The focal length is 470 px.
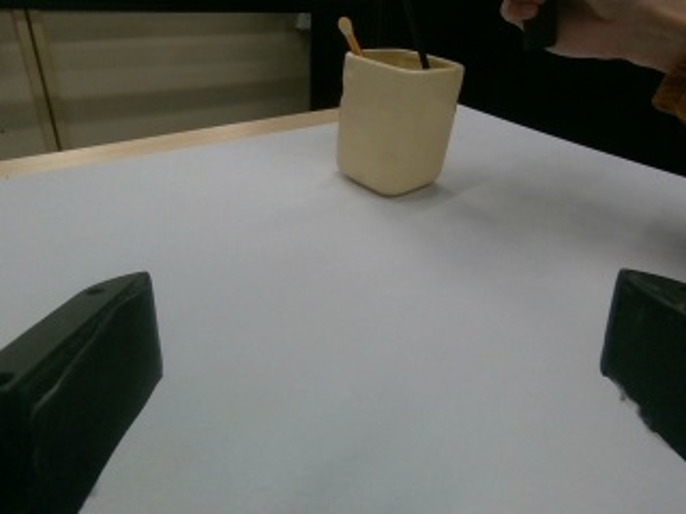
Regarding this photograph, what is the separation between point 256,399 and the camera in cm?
21.8

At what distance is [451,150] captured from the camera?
1.780 ft

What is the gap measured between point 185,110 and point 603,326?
160.9 centimetres

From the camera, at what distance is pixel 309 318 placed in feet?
0.889

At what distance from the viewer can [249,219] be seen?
362mm

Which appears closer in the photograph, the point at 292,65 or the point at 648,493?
the point at 648,493

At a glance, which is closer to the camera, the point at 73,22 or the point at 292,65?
the point at 73,22

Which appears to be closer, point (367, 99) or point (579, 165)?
point (367, 99)

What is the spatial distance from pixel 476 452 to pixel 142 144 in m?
0.475

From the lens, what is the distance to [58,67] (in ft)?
4.245

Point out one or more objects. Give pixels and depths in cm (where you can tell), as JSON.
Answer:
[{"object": "cream cup", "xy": [395, 121], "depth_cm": 37.6}, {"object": "thin wooden stick", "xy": [348, 33]}]

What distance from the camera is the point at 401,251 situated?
0.344m

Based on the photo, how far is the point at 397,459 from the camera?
0.656 ft

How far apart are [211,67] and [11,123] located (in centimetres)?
64.6

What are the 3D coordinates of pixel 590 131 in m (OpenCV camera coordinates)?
(0.542, -0.275, 1.022)

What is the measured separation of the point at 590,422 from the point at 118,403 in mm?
228

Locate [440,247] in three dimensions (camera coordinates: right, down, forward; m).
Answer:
(0.074, -0.007, 0.356)

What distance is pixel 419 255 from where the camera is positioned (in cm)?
34.1
